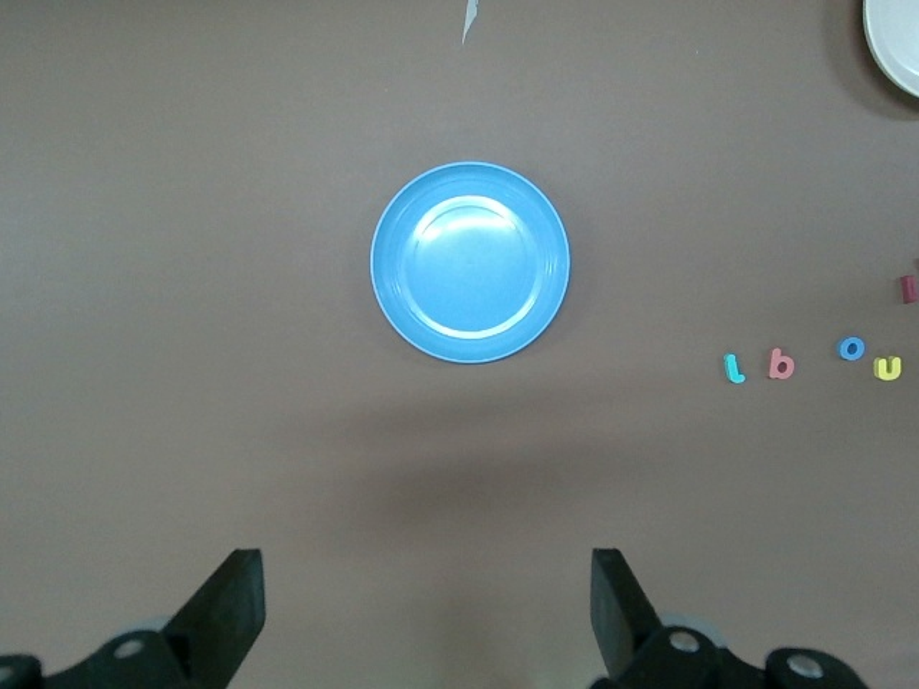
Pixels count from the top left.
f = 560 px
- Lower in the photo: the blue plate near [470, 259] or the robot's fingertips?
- The robot's fingertips are lower in the photo.
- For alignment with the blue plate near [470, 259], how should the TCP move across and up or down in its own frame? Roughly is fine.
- The gripper should go 2 centimeters right and 12 centimeters up.
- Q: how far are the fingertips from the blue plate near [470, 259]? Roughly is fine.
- Close to 43 centimeters.
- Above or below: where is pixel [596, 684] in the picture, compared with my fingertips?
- In the picture, pixel [596, 684] is below the fingertips.
